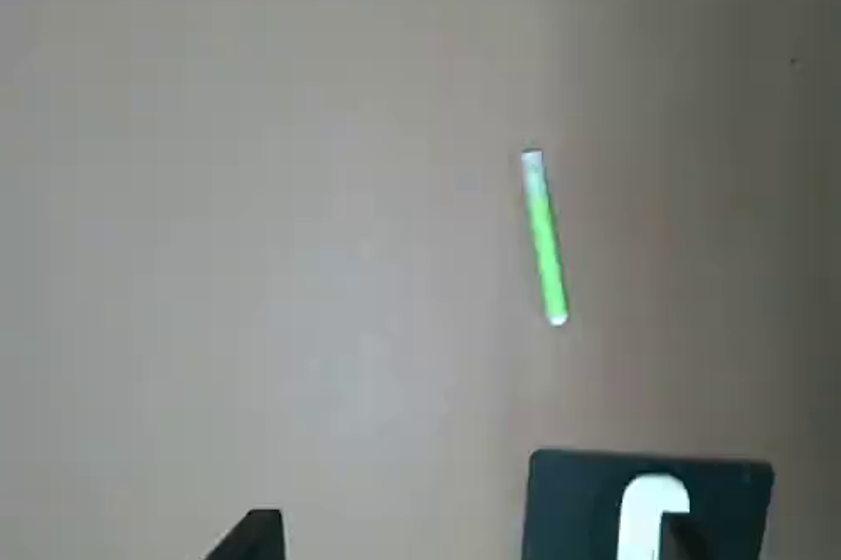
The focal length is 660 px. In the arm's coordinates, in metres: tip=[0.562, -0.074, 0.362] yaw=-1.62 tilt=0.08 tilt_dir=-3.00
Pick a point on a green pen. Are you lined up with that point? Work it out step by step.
Green pen: pixel (547, 237)
Going straight down, the gripper lands at: (501, 280)
Gap right in the picture ≈ 0.035 m
Gap up in the picture ≈ 0.034 m
Picture right, in the arm's axes = (cos(yaw), sin(yaw)) = (cos(-1.62), sin(-1.62)) = (-0.049, -0.999)
Picture up, in the arm's axes = (-sin(yaw), cos(yaw)) = (0.999, -0.049)
Move = gap right · picture right + gap up · picture up = 0.035 · (-0.049, -0.999) + 0.034 · (0.999, -0.049) = (0.032, -0.037) m
Target = tip + move = (0.562, -0.074) + (0.032, -0.037) = (0.594, -0.111) m
Distance to move = √(0.032² + (-0.037)²) = 0.049 m
Lined up (within 0.02 m)? 0.049 ≥ 0.02, so no
